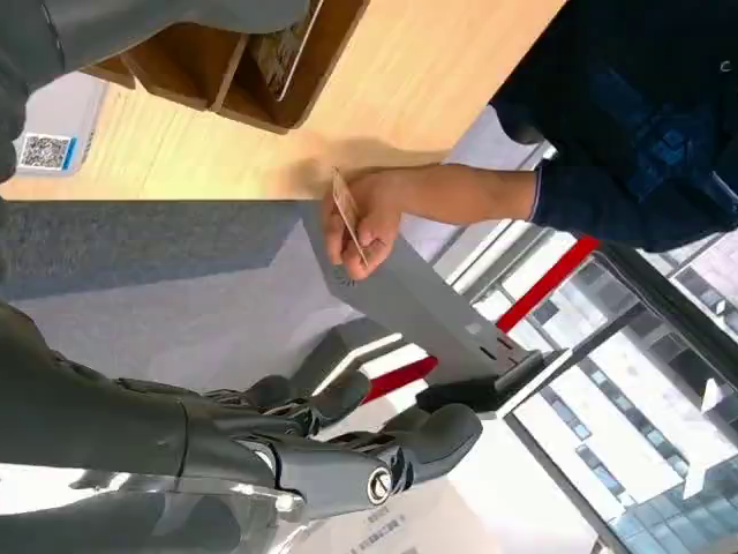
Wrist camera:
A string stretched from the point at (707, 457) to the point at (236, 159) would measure 4.18 m.
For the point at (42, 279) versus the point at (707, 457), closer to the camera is the point at (42, 279).
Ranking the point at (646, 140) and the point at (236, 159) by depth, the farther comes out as the point at (646, 140).
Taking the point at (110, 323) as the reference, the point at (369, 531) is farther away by 1.72 m.
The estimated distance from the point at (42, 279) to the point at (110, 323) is 0.41 m.
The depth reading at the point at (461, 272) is 3.90 m.
